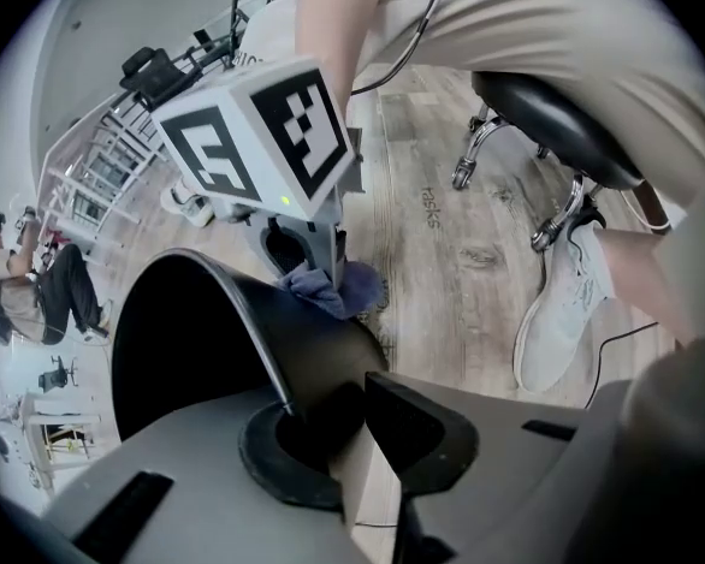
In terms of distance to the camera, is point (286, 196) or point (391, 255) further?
point (391, 255)

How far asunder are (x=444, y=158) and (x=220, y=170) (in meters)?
0.47

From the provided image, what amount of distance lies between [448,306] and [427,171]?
0.30 meters

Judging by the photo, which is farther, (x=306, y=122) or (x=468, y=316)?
(x=468, y=316)

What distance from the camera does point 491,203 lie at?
0.30 metres

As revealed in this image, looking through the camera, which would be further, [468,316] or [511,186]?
[511,186]

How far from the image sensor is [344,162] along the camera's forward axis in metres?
0.10

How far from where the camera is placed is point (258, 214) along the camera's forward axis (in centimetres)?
14.0

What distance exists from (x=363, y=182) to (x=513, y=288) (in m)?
0.36

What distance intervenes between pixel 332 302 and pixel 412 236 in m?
0.22

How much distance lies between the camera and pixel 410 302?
0.28 meters

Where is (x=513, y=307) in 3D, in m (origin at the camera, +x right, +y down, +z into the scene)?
(0.267, 0.042, 0.242)

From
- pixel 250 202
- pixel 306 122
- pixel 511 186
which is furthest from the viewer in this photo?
pixel 511 186

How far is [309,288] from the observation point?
0.16 m

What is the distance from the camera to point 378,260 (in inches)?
12.47

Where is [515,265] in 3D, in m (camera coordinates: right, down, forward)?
(0.290, -0.030, 0.258)

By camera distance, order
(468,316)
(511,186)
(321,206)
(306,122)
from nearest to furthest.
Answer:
(306,122) → (321,206) → (468,316) → (511,186)

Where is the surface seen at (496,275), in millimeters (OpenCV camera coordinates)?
(245, -11, 262)

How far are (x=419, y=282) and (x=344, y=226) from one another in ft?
0.59

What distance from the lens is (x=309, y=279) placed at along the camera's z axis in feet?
0.52

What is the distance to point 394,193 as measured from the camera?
351 mm

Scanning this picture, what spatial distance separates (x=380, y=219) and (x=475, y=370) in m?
0.31

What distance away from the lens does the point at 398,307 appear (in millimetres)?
286
